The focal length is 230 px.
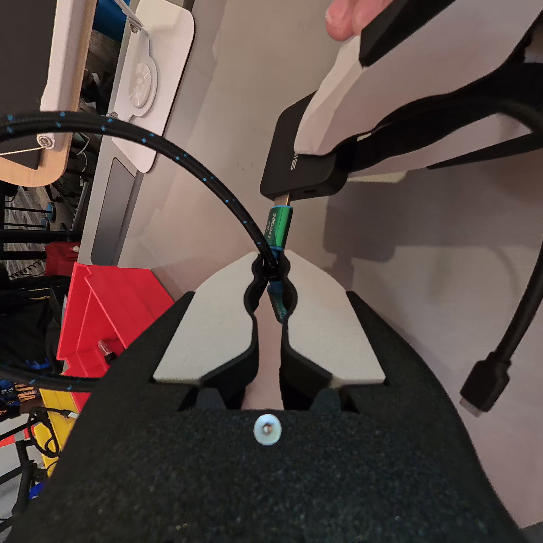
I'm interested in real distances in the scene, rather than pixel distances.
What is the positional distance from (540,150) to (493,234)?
0.06 m

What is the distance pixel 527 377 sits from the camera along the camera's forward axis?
0.507 feet

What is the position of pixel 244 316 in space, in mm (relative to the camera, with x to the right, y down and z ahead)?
(-10, 16, 83)

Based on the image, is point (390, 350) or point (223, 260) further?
point (223, 260)

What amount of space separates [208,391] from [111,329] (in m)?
0.48

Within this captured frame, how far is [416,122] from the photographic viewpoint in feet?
0.34

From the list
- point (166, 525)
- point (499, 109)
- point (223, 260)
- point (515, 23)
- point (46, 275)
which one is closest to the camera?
point (166, 525)

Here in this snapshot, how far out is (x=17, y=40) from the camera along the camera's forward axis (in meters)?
0.21

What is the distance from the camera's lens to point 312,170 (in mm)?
119

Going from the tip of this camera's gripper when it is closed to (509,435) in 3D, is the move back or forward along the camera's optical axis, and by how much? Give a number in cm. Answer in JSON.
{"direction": "forward", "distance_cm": 1.8}

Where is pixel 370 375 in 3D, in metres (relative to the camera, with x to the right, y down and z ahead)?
(0.028, 0.029, 0.064)

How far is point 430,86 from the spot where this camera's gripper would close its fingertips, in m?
0.10

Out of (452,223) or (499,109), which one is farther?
(452,223)

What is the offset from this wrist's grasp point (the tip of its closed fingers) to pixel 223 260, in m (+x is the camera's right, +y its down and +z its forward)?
(-0.063, -0.005, 0.161)

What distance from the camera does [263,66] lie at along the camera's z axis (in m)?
0.25

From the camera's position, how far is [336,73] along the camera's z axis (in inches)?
3.36

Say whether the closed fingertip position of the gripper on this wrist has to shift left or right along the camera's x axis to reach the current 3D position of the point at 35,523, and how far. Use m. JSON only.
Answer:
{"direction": "left", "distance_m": 0.040}

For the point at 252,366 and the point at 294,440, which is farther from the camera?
the point at 252,366

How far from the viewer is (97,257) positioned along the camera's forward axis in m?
0.52

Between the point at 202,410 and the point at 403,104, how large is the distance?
11.8cm

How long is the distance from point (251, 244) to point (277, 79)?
6.99 inches

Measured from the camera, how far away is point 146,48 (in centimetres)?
34.9

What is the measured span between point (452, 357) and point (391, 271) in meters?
0.08

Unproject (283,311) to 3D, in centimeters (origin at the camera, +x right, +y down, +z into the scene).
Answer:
(0.8, 2.6, 14.6)

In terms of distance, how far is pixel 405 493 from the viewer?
4.1 centimetres

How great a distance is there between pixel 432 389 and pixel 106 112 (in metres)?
2.11

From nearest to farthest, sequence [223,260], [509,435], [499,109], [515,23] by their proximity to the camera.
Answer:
1. [515,23]
2. [499,109]
3. [509,435]
4. [223,260]
